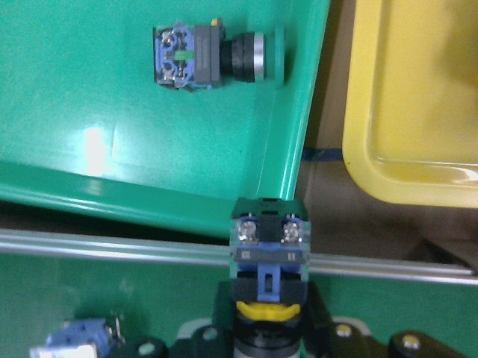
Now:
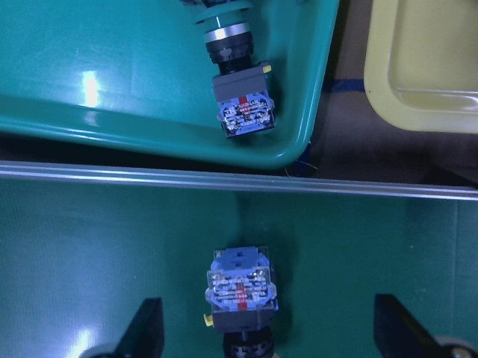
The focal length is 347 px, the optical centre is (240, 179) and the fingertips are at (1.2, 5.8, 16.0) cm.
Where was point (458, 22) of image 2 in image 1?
[437, 96]
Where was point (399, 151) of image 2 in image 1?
[385, 221]
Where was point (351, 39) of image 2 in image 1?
[331, 112]
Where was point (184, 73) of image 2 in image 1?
[165, 140]
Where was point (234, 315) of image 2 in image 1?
out of view
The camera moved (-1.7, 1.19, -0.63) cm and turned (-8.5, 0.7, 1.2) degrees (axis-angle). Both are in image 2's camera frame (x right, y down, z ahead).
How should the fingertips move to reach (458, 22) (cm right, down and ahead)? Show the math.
Same point in image 1: (437, 96)
Lens distortion: small, but the point shifts too little to triangulate reliably
Estimated depth ≈ 22.3 cm
Right of the camera = (x - centre x) * depth / focal length = (458 - 240) * 22.3 / 347 = 14.0 cm
Down from the camera = (y - centre y) * depth / focal length = (22 - 179) * 22.3 / 347 = -10.1 cm
From the fingertips = (right, down, depth) - fingertips = (14.0, -10.1, 22.3) - (1.2, 5.8, 16.0) = (12.8, -15.9, 6.3) cm
Would the fingertips close on that exact spot? no
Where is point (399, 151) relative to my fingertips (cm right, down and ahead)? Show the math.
Same point in image 1: (385, 221)
Lens distortion: small
Corrected for the turn = (385, 221) rotated by (8.5, -0.7, -1.2) degrees = (379, 166)
Shift in x = 379 - 399 = -20 px
Pixels from centre = 379 - 240 = 139 px
Depth = (focal length * move right - pixels from centre * move ahead) / shift = (347 * (-1.7) - 139 * (-0.63)) / (-20) = (-589.9 - (-87.57)) / (-20) = -502.33 / (-20) = 25.1 cm
Right of the camera = (x - centre x) * depth / focal length = (399 - 240) * 25.1 / 347 = 11.5 cm
Down from the camera = (y - centre y) * depth / focal length = (151 - 179) * 25.1 / 347 = -2.0 cm
From the fingertips = (right, down, depth) - fingertips = (11.5, -2.0, 25.1) - (1.2, 5.8, 16.0) = (10.3, -7.8, 9.1) cm
Would the fingertips close on that exact spot? no
